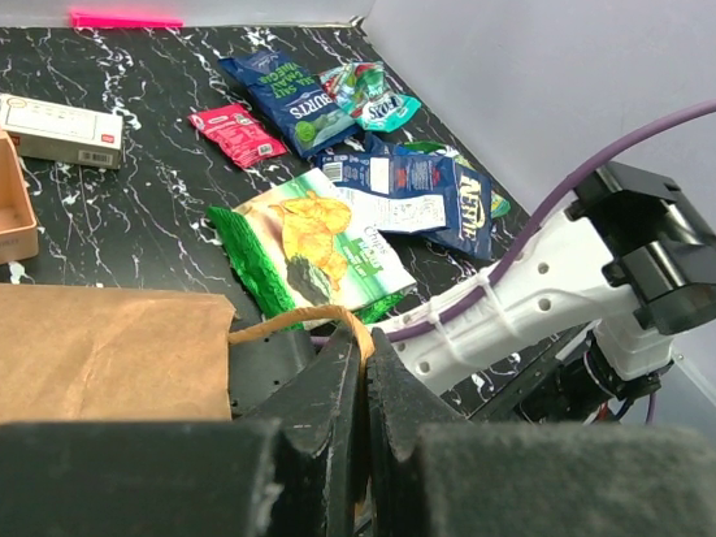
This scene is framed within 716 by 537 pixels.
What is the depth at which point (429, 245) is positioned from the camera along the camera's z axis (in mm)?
709

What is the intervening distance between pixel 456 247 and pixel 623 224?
38.3cm

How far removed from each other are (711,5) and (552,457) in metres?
0.835

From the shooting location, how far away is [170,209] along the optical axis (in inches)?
22.23

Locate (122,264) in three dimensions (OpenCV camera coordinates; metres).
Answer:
(-0.230, -0.004, 0.501)

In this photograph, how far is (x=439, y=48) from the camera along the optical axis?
3.110 feet

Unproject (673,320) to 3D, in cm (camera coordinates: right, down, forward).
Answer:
(17.0, 2.8, 26.8)

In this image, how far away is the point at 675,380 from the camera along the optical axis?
30.04 inches

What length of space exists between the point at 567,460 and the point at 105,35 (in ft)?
2.694

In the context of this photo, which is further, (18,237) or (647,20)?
(647,20)

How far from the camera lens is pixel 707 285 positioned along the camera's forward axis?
0.864 ft

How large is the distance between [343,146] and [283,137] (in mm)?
96

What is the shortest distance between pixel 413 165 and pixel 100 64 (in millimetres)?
429

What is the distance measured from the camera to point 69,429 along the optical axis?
0.034 m

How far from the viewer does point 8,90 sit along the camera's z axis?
0.572 metres

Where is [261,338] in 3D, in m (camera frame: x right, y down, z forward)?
(-0.054, 0.040, 0.290)

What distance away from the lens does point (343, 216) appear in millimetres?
596

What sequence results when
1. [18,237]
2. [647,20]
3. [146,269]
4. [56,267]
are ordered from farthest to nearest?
1. [647,20]
2. [146,269]
3. [56,267]
4. [18,237]

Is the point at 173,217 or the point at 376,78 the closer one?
the point at 173,217

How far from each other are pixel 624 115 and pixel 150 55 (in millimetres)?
696

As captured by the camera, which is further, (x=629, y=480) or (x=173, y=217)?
(x=173, y=217)

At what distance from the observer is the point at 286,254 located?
541 mm

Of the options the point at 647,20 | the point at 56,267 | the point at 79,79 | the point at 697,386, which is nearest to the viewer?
the point at 56,267
